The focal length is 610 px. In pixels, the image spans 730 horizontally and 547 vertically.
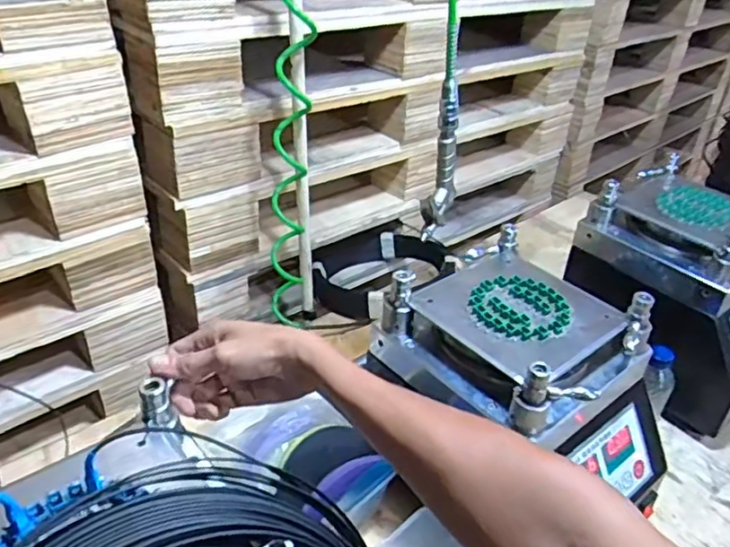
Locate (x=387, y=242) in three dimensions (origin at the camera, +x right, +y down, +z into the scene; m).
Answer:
(0.046, -0.063, 1.232)

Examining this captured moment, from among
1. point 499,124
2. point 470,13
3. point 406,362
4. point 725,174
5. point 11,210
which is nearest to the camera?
point 406,362

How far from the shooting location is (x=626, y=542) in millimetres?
310

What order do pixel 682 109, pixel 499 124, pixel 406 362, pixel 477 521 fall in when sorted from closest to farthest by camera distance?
pixel 477 521 < pixel 406 362 < pixel 499 124 < pixel 682 109

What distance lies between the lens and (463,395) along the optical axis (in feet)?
1.900

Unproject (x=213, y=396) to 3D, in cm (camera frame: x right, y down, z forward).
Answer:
(-13.4, 11.0, 54.3)

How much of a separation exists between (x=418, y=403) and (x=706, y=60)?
6.356 feet

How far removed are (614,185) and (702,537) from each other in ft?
1.509

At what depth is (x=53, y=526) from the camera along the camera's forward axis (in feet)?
1.302

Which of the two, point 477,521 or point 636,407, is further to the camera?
point 636,407

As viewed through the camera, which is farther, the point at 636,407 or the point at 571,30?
the point at 571,30

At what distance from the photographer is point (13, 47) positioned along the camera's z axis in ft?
2.239

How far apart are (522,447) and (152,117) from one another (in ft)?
2.288

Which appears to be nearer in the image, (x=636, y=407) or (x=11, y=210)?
(x=636, y=407)

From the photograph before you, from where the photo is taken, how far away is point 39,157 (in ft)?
2.434

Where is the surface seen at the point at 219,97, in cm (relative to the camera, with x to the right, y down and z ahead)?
(-20.3, -24.7, 85.8)

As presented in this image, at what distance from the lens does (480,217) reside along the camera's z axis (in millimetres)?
1473

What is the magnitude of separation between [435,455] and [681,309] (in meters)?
0.576

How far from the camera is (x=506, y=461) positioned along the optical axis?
0.362 meters

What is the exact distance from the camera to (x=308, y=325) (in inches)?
41.59

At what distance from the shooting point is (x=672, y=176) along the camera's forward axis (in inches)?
36.33

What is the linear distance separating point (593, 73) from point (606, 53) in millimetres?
53

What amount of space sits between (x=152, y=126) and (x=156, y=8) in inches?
6.80
